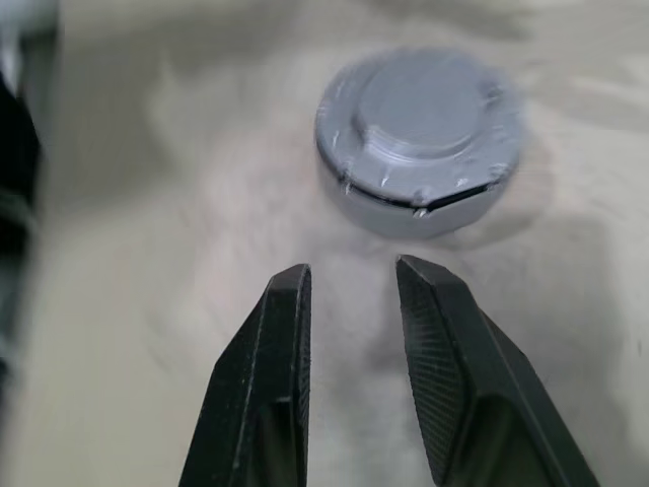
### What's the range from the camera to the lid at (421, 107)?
15.0 centimetres.

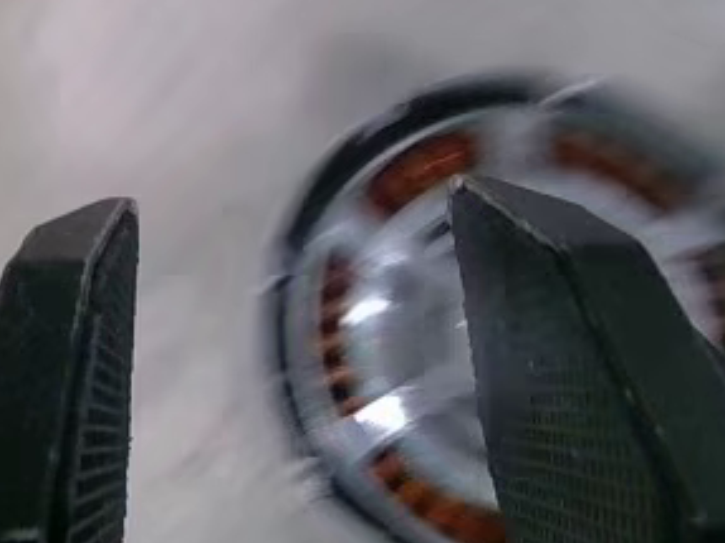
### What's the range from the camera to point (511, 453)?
9.0 centimetres.

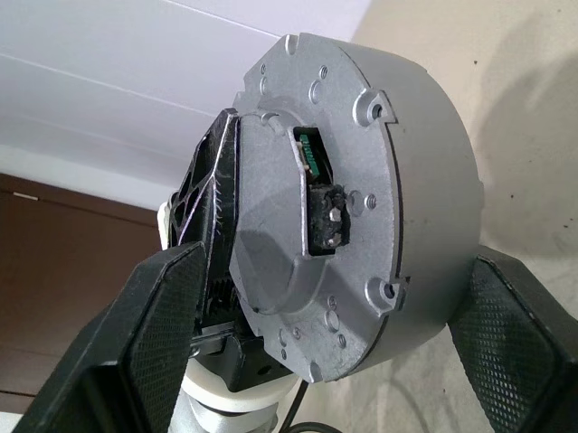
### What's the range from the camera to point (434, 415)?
20.0 centimetres.

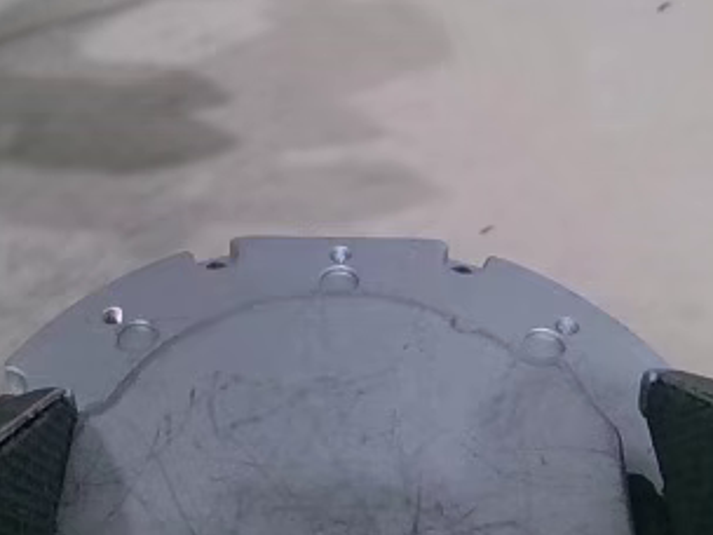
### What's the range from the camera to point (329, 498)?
9.3 centimetres.

